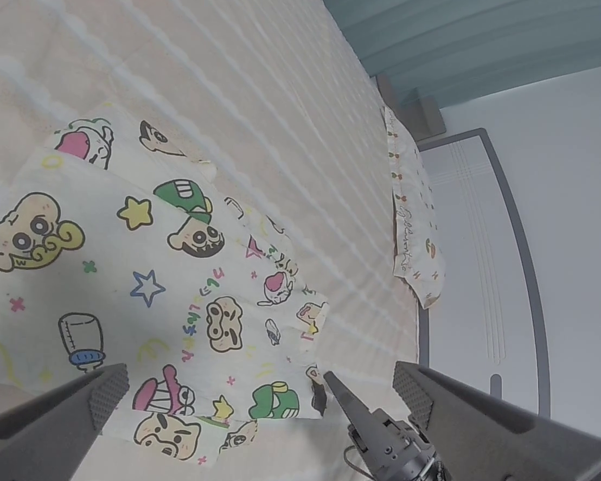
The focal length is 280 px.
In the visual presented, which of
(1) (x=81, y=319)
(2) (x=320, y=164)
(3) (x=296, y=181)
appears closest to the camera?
(1) (x=81, y=319)

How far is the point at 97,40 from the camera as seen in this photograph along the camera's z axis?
0.563 ft

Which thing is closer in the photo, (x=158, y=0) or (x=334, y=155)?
(x=158, y=0)

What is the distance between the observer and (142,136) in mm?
175

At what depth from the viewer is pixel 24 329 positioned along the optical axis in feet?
0.33

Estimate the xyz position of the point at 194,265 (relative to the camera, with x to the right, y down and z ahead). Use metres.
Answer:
(-0.077, 0.019, 0.198)

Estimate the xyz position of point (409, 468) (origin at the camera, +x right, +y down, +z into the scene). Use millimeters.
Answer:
(116, 226, 230)

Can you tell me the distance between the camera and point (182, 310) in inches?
7.49

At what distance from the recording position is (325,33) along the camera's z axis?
77.6 centimetres

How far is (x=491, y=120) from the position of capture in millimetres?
1370

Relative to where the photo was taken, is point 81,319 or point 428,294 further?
point 428,294

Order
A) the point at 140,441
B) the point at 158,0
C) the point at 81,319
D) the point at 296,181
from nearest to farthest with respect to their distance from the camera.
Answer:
1. the point at 81,319
2. the point at 140,441
3. the point at 158,0
4. the point at 296,181

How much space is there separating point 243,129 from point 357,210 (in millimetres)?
358

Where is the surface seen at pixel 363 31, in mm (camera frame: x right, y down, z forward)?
(365, -1087, 1259)

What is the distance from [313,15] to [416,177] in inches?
26.00

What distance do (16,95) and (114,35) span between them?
0.12 m

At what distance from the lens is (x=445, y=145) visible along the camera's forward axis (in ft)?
4.67

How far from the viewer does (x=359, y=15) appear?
1.18 meters

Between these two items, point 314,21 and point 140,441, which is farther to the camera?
point 314,21

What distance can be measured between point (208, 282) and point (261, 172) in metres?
0.18

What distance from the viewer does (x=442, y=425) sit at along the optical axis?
0.224ft

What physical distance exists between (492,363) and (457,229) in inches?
22.68

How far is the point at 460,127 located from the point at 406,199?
0.93 m
